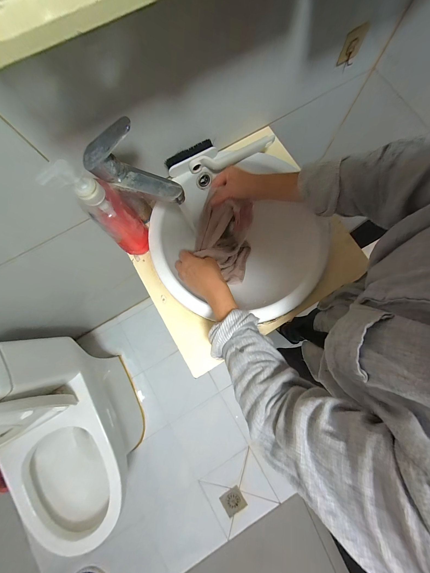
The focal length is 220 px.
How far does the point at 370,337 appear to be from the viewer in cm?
22.2

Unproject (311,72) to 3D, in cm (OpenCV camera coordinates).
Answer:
(21.9, -48.1, 46.7)

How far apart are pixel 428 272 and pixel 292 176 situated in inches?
10.80

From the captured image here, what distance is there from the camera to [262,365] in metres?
0.276

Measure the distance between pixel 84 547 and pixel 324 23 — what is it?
150.8 cm

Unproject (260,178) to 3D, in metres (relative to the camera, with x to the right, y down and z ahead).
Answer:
(0.086, -0.204, 0.398)

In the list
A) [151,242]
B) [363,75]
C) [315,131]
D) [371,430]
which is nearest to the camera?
[371,430]

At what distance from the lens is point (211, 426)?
1.292 meters

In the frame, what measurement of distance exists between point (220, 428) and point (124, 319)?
84.3 centimetres

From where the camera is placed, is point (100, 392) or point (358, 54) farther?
point (100, 392)

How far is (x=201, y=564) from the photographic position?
114.7cm

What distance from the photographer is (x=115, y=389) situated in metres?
1.116

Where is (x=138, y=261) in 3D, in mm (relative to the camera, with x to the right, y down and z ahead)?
(-166, -56, 491)

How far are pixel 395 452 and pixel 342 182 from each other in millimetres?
333

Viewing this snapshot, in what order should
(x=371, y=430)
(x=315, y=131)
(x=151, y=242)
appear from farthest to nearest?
(x=315, y=131) > (x=151, y=242) > (x=371, y=430)

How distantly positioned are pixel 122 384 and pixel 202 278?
1.047m

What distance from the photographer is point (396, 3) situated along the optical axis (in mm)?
391

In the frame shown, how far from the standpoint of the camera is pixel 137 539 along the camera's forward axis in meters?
1.156

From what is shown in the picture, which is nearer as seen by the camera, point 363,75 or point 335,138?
point 363,75

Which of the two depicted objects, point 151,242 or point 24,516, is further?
point 24,516

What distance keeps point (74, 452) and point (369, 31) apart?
1614 mm

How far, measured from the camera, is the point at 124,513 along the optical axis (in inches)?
45.36

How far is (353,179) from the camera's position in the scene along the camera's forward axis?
0.310 metres
